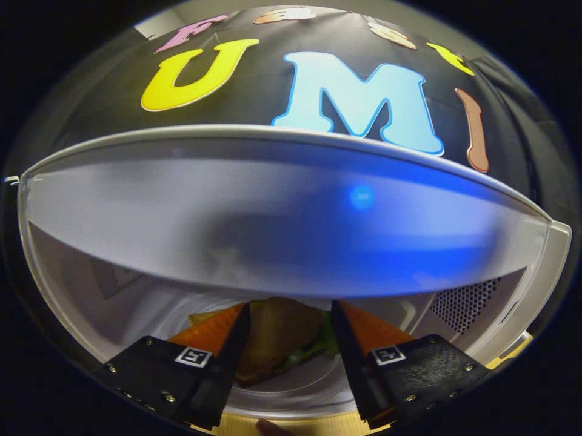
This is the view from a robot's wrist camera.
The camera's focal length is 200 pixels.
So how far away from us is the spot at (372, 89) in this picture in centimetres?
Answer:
29.4 cm
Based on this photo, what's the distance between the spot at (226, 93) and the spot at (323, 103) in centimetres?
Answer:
19.3 cm
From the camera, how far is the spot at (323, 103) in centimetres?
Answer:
30.7 cm
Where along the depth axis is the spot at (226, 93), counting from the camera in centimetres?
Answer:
30.9 cm
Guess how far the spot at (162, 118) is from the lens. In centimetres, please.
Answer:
31.2 cm
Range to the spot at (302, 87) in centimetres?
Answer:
30.5 cm
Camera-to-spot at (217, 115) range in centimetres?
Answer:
31.7 cm
